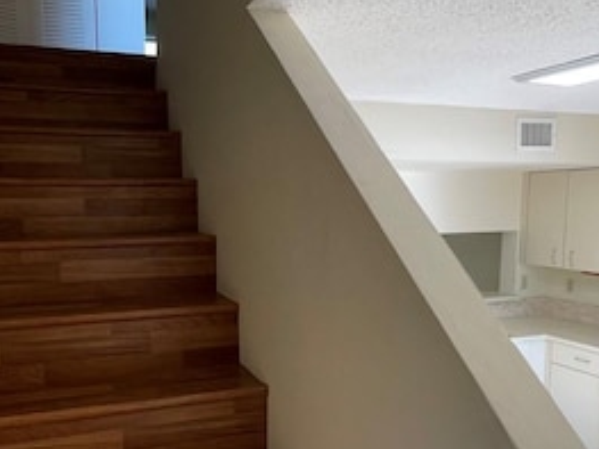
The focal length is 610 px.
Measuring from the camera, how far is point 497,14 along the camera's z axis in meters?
1.94

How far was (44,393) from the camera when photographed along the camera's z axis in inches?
62.8

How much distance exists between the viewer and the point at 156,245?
202cm

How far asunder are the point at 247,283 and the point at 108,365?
475mm

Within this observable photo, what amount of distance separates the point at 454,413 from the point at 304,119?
2.55ft

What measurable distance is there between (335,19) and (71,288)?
1164mm

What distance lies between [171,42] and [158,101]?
256mm

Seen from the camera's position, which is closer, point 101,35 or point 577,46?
point 577,46

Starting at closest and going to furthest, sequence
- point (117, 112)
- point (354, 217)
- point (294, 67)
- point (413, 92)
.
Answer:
point (354, 217) < point (294, 67) < point (117, 112) < point (413, 92)

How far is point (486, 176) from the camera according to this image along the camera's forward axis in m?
4.77

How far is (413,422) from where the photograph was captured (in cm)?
109

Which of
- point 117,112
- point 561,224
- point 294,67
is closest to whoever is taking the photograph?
point 294,67

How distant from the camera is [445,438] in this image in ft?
3.32

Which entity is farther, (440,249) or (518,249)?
(518,249)

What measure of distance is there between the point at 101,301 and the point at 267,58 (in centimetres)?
90

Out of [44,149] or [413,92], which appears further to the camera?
[413,92]

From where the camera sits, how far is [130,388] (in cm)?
165

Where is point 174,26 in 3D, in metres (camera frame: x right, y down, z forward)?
(-0.52, -0.79, 2.55)

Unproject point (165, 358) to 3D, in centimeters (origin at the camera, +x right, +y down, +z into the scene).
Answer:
(-41, 41, 179)

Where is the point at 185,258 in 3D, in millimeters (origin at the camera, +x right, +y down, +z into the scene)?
(-397, 126, 2065)

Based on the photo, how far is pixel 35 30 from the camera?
355cm

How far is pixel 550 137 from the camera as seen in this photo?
3.98m

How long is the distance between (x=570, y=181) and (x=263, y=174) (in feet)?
11.5
